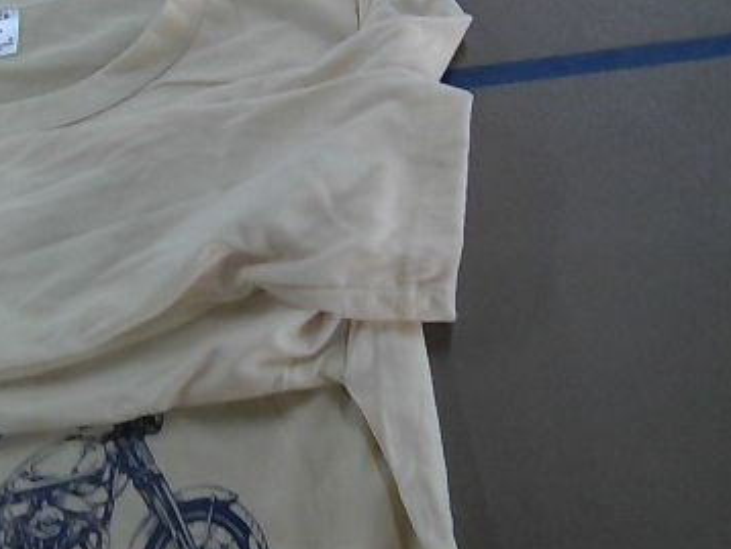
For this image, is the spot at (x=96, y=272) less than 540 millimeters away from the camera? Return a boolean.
true
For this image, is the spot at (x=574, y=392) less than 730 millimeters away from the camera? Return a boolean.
true
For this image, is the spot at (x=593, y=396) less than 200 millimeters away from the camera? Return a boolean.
false
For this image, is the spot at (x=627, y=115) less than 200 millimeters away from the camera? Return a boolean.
false
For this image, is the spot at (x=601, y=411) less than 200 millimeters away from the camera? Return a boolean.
false
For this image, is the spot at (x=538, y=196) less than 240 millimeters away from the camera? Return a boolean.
false
